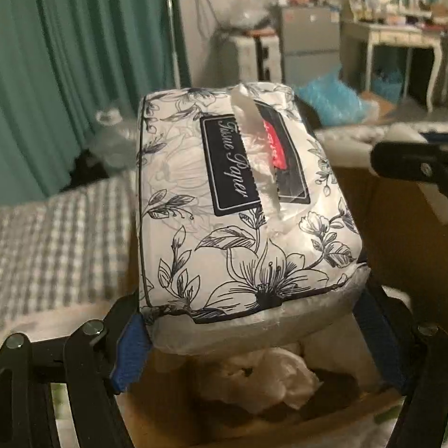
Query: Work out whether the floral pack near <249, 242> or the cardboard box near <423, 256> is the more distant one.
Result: My answer is the cardboard box.
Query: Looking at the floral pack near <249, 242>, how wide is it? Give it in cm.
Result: Maybe 7.8 cm.
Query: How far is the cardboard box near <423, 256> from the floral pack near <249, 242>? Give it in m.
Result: It's about 0.176 m.
